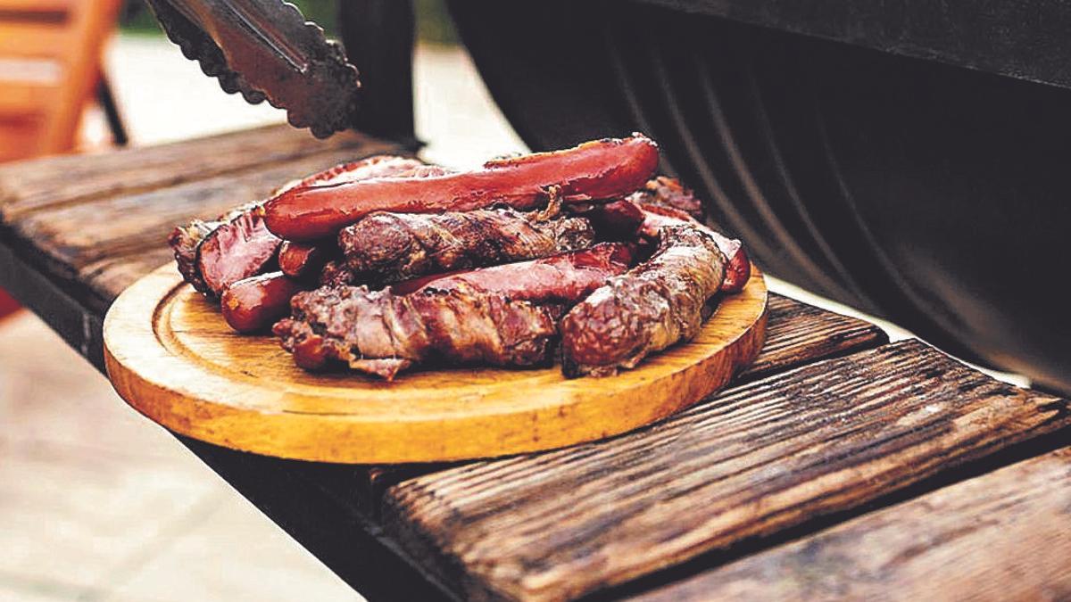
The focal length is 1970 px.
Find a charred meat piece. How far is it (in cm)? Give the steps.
Location: (471, 188)
Endpoints: (269, 218), (658, 160)
Size in the image = √((658 − 269)² + (218 − 160)²) = 393 px
Real size ≈ 16.6 cm
Depth = focal length × real size ÷ size in the image = 1970 × 16.6 ÷ 393 = 83.2 cm
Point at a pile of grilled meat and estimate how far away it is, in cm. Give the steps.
Location: (469, 264)
Endpoints: (182, 268), (743, 255)
Size in the image = √((743 − 182)² + (268 − 255)²) = 561 px
Real size ≈ 23.1 cm
Depth = focal length × real size ÷ size in the image = 1970 × 23.1 ÷ 561 = 81.1 cm
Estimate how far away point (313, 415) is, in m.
0.757
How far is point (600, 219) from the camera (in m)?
0.867
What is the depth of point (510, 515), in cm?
71.7
